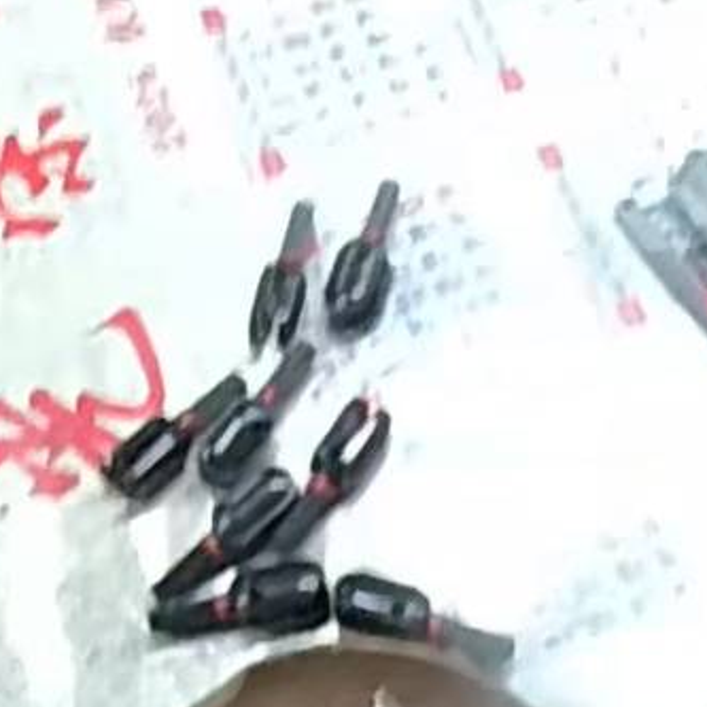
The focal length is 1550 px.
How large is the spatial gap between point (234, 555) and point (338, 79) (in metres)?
0.146

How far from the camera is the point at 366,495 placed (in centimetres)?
38.2

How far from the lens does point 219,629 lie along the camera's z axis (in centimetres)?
36.8

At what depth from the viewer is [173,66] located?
45.1 cm

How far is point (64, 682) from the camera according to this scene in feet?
1.209

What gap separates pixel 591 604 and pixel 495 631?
0.024 m

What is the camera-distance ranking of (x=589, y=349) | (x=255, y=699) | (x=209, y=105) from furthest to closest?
(x=209, y=105) → (x=589, y=349) → (x=255, y=699)

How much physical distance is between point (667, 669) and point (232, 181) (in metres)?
0.177

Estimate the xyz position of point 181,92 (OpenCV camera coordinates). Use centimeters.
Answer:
(-4.9, -7.4, 44.6)

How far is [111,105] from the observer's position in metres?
0.446

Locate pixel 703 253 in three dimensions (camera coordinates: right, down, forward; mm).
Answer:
(91, -26, 402)

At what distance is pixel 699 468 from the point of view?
0.378 meters

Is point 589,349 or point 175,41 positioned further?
point 175,41

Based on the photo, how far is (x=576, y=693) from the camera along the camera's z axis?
0.356 meters

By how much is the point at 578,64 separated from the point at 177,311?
0.438 ft

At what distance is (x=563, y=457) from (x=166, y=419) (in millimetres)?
100

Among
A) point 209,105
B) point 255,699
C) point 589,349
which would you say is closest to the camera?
point 255,699

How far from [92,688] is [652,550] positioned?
0.451 feet

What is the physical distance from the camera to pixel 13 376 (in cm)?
40.9

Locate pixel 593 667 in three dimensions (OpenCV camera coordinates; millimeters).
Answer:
(56, 73, 359)

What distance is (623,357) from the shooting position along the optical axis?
0.396m
